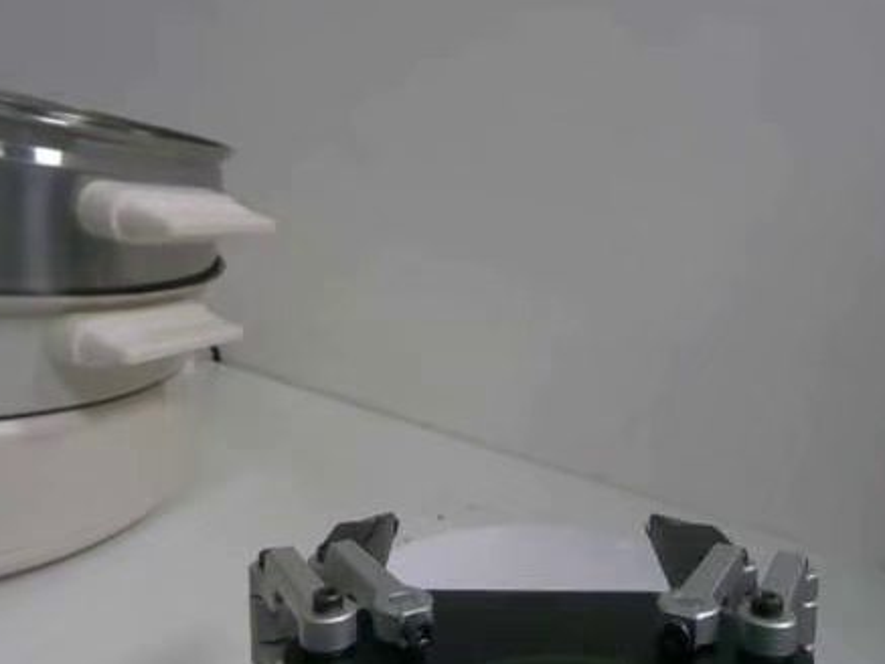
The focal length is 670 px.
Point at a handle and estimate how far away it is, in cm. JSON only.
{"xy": [128, 211], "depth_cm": 28.0}
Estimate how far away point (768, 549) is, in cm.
53.9
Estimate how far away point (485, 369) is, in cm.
60.5
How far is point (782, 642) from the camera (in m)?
0.147
